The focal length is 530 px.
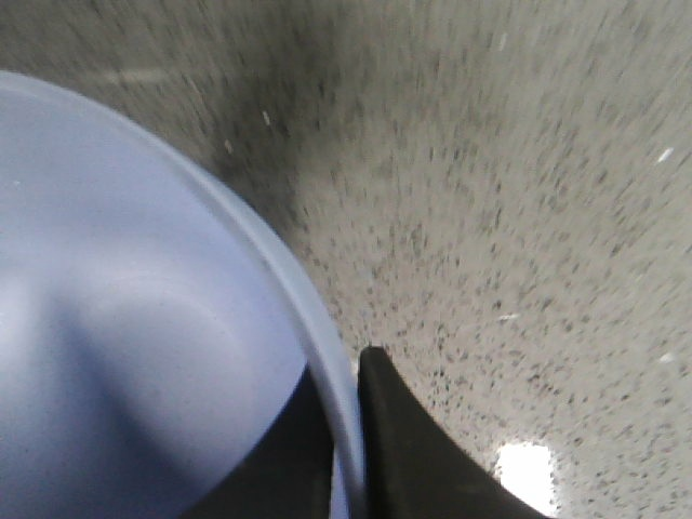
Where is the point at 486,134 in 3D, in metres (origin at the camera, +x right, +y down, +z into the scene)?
(0.052, -0.044, 0.203)

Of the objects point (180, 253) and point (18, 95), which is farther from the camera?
point (180, 253)

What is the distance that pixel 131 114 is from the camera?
0.215 meters

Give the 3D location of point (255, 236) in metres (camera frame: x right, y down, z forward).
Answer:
(-0.022, -0.003, 0.124)

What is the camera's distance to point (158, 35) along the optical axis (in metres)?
0.214

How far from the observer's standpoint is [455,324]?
8.20 inches

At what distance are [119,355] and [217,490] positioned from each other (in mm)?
102

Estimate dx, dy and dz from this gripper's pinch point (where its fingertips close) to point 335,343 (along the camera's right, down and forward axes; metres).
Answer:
(-0.004, -0.009, 0.007)

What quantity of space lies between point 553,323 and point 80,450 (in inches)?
6.56

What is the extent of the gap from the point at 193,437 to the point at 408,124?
134mm

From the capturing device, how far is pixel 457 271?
0.207 meters

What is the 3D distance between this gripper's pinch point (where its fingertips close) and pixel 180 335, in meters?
0.061

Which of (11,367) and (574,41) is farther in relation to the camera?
(574,41)

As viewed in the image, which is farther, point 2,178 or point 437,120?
point 437,120

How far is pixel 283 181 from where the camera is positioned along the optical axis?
0.210 m

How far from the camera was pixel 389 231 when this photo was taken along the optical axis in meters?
0.208

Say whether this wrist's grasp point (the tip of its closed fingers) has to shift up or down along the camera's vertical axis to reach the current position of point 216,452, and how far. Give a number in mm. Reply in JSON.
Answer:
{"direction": "down", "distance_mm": 26}

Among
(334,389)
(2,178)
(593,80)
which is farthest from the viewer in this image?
(593,80)

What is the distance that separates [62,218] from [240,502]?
11.1 centimetres

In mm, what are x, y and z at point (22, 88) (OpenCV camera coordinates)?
(-68, -33, 111)

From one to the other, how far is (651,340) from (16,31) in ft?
0.922

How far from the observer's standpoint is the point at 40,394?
155mm

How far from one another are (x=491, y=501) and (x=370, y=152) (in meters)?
0.160

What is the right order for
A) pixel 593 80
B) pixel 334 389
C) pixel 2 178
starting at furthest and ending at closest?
pixel 593 80 → pixel 2 178 → pixel 334 389

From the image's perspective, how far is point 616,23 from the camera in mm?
198

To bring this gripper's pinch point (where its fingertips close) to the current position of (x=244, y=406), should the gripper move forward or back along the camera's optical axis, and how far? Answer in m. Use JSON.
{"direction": "forward", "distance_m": 0.032}

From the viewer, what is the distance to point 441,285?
208mm
